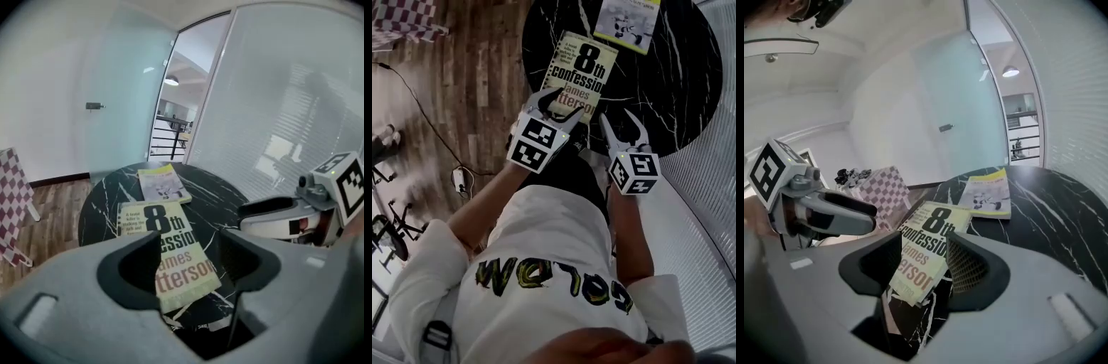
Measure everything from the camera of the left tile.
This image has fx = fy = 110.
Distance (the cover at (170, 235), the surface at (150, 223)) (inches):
2
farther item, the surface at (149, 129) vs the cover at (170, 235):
surface at (149, 129)
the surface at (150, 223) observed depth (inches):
10
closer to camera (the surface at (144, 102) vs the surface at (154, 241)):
surface at (154, 241)
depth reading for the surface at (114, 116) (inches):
48
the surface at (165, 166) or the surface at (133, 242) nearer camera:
surface at (133, 242)
